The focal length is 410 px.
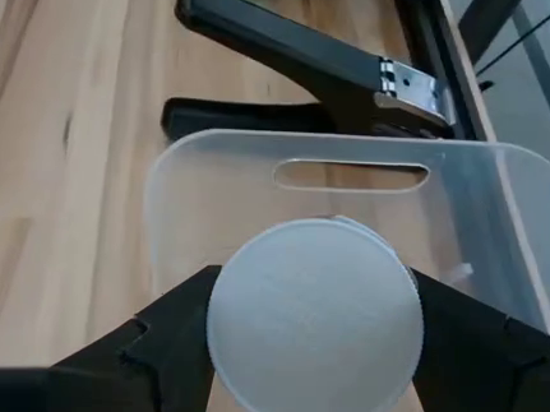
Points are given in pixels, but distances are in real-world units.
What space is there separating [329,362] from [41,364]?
0.140 m

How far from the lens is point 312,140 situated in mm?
136

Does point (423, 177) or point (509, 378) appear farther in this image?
point (423, 177)

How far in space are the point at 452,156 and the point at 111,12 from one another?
225 millimetres

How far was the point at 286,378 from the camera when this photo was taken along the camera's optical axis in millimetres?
82

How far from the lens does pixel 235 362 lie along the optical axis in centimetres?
8.3

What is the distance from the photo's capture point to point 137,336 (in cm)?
6.6

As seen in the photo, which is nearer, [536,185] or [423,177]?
[536,185]

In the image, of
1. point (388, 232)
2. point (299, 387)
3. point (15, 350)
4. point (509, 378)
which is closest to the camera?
point (509, 378)

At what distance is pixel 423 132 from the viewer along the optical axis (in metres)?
0.192

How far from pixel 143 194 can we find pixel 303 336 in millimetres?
145

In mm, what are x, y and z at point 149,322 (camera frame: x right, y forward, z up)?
(-22, 72, -20)

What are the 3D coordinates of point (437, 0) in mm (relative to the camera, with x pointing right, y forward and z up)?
(104, 265, 132)

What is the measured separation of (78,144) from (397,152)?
0.161 meters

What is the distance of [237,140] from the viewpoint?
5.19 inches

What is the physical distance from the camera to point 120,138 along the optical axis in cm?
21.8

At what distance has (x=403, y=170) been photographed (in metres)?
0.227
